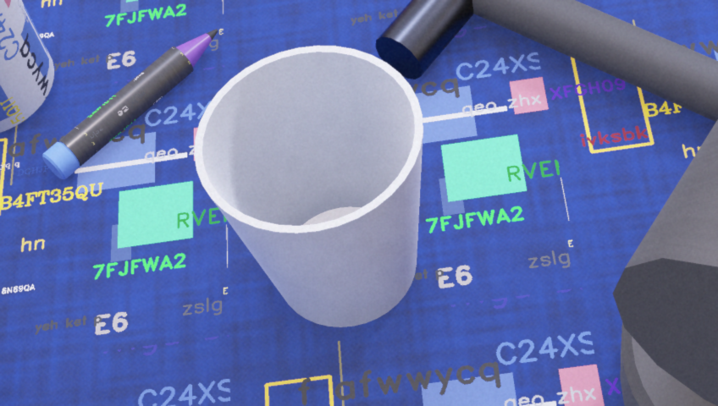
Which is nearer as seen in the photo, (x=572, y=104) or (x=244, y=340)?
(x=244, y=340)

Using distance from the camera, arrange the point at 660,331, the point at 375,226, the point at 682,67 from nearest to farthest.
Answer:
the point at 660,331 → the point at 375,226 → the point at 682,67

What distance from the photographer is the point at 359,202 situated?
605 mm

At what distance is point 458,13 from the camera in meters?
0.643

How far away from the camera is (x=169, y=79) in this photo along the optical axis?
65.7cm

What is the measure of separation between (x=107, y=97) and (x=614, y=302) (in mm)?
267

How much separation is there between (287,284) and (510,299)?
0.096 metres

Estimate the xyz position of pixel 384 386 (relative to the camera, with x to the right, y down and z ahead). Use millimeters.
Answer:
(11, 75, 562)

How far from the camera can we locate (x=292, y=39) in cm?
67.4

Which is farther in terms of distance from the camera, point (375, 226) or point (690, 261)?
point (375, 226)

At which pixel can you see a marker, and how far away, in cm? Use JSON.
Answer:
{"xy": [124, 106], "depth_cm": 64.7}

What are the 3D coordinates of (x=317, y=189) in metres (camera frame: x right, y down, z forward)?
(-0.018, -0.006, 0.598)

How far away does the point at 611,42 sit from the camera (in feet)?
2.013

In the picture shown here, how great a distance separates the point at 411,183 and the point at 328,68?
0.066 meters

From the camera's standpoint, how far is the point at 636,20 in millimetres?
649

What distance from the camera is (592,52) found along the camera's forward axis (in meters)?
0.619

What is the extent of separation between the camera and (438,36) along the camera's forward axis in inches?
25.05

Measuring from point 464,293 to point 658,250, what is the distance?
16.8 cm
